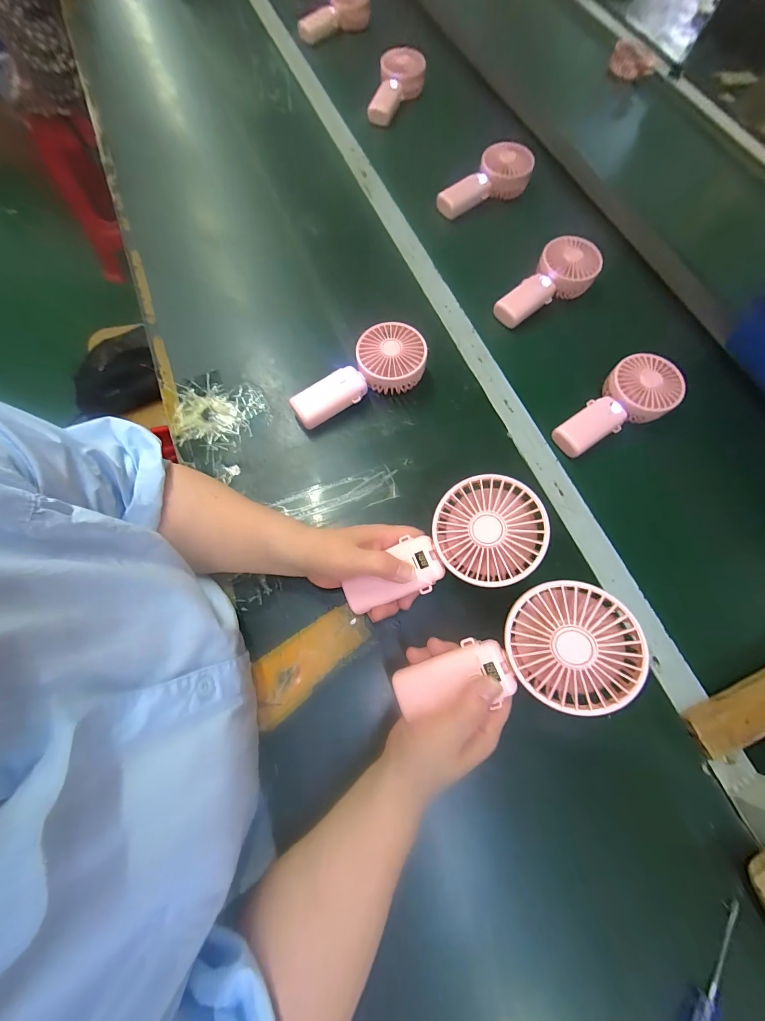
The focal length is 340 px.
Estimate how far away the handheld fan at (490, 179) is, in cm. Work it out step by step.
Edge pixels: (450, 220), (527, 147)
Actual span ≈ 18.4 cm
Apparent span = √((527 - 450)² + (220 - 147)²) = 106 px
Distance from the camera = focal length · actual span / apparent span = 340 · 18.4 / 106 = 59.0 cm
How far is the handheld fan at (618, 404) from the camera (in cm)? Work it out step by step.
Edge pixels: (554, 443), (678, 368)
Actual span ≈ 18.8 cm
Apparent span = √((678 - 554)² + (443 - 368)²) = 145 px
Distance from the camera = focal length · actual span / apparent span = 340 · 18.8 / 145 = 44.1 cm
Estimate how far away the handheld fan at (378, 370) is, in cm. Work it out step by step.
Edge pixels: (289, 400), (426, 345)
Actual span ≈ 18.7 cm
Apparent span = √((426 - 289)² + (400 - 345)²) = 148 px
Distance from the camera = focal length · actual span / apparent span = 340 · 18.7 / 148 = 43.0 cm
